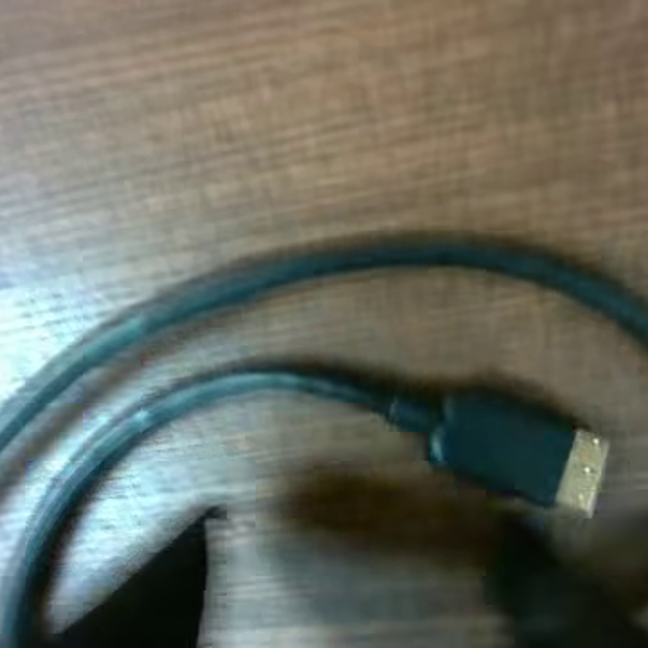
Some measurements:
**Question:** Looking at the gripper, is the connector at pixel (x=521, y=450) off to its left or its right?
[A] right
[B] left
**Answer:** A

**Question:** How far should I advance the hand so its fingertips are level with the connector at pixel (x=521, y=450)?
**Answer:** 0.007 m.

